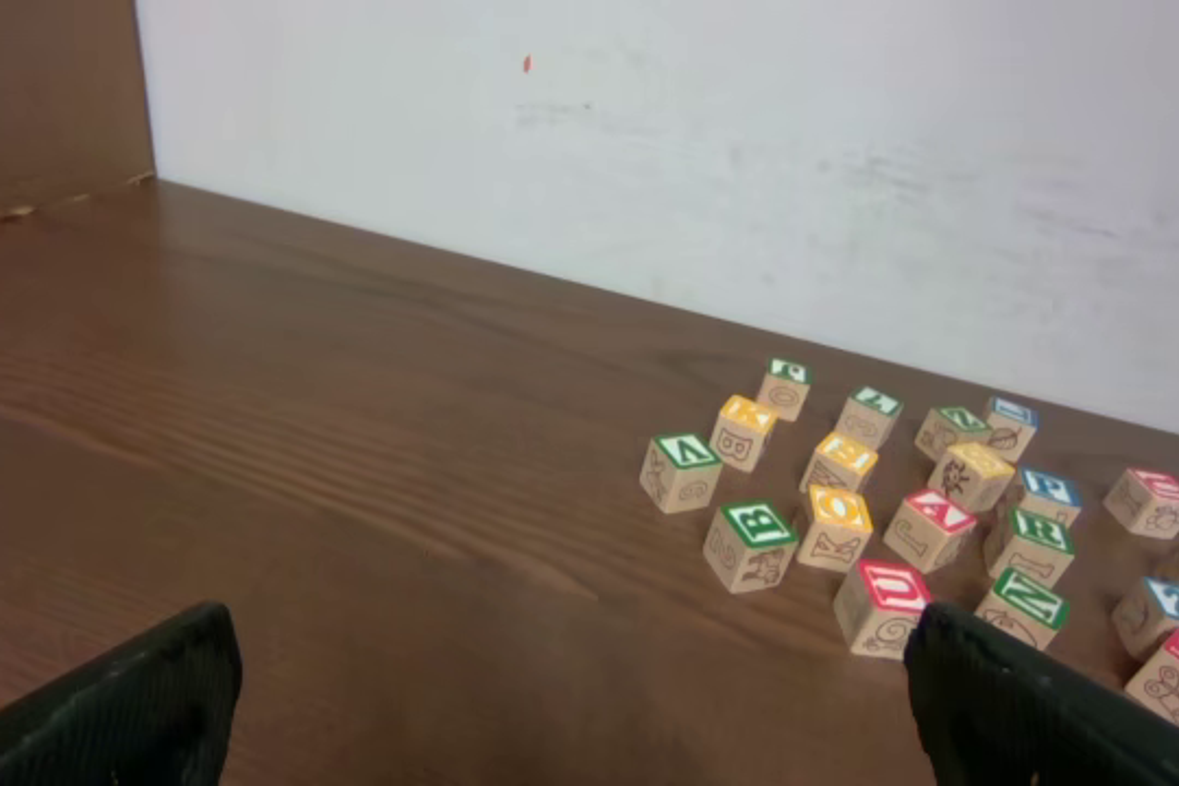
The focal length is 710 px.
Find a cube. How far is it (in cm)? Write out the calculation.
Location: (880, 599)
Edges: (854, 653), (900, 566)
Size in pixels = sqrt((900 - 854)^2 + (653 - 566)^2) = 98 px
Physical size ≈ 4.5 cm
Depth = focal length * physical size / size in pixels = 710 * 4.5 / 98 = 32.6 cm
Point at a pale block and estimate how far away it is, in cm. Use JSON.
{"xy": [929, 527], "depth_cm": 36.7}
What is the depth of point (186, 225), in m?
0.592
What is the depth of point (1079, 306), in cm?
54.9
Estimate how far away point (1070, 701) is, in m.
0.070
